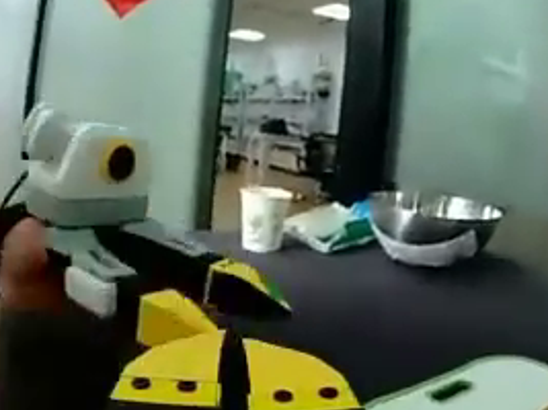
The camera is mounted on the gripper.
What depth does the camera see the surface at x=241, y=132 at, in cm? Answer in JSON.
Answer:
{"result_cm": 159}
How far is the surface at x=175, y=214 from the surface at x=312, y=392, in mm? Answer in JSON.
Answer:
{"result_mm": 1659}
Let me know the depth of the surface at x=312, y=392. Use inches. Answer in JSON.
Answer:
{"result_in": 3}
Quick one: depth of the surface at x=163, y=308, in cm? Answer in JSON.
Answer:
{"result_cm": 19}
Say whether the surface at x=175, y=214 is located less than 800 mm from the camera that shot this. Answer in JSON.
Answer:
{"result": false}
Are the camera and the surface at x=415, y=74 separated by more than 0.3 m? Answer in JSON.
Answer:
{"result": true}
